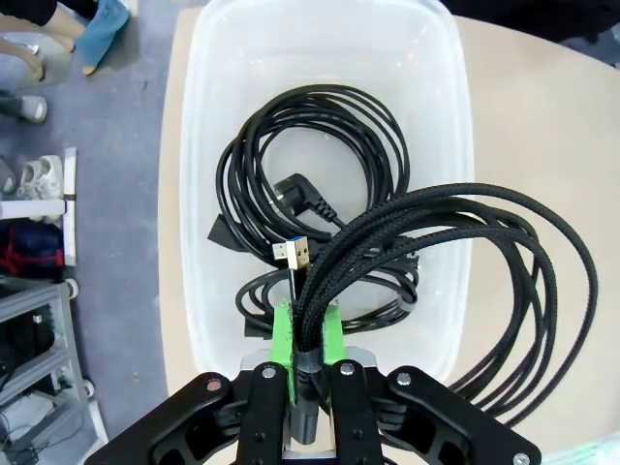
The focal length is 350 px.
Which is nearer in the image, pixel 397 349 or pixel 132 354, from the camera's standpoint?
pixel 397 349

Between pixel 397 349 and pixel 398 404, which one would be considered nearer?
pixel 398 404

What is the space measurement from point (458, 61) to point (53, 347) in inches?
62.61

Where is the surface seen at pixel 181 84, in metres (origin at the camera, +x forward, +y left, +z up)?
(0.347, 0.141, 0.172)

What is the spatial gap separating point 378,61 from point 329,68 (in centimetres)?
5.1

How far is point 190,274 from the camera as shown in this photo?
9.89 inches

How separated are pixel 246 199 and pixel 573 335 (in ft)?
1.459

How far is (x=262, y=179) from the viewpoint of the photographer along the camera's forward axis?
0.273 metres

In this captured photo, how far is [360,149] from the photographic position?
0.329 meters

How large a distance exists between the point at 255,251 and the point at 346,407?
0.620 feet

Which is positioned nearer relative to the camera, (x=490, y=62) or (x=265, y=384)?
(x=265, y=384)

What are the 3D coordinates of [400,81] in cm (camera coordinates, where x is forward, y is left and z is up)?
(32.8, -9.5, 16.2)

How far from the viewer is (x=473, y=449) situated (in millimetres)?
73

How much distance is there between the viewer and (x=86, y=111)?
1229mm

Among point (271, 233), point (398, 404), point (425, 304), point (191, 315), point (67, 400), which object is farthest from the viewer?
point (67, 400)

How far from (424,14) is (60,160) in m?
1.560

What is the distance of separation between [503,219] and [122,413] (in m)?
1.730

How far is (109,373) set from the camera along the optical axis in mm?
1319

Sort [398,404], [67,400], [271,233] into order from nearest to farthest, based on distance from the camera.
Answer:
[398,404] < [271,233] < [67,400]

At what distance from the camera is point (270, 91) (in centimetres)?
33.7

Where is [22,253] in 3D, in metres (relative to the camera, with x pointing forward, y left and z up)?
(1.133, 1.205, -0.057)

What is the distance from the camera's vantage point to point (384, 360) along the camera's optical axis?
1.235ft

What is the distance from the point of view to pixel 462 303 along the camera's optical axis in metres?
0.250
